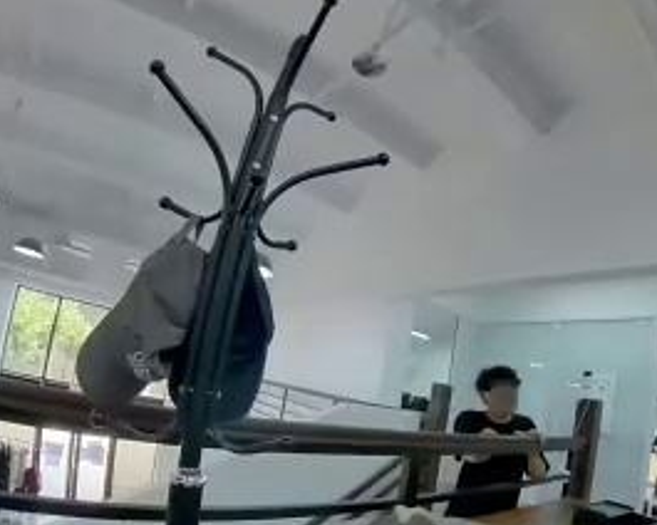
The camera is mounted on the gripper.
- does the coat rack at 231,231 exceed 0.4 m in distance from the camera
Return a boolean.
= True
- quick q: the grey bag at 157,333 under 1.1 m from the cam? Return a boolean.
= True
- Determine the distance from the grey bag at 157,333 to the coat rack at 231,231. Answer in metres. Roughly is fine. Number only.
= 0.2
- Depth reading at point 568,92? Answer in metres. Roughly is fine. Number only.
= 2.5
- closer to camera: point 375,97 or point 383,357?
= point 375,97
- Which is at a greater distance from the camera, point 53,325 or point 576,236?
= point 53,325
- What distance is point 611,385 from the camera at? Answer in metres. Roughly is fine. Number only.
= 3.1
